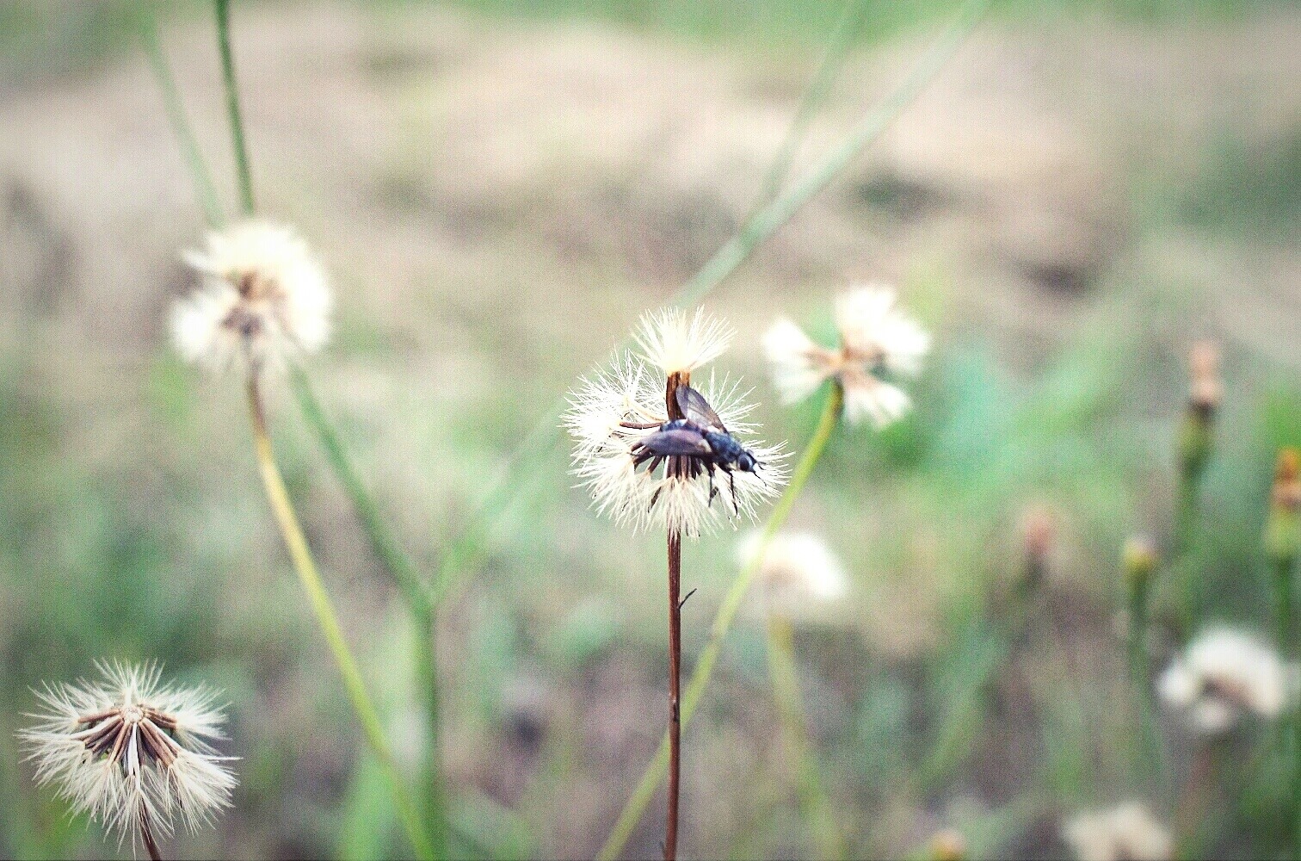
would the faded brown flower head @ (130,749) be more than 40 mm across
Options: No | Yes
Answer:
No
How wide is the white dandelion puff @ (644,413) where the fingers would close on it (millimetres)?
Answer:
17 mm
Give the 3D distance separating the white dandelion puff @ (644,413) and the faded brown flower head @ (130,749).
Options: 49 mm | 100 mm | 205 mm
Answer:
49 mm
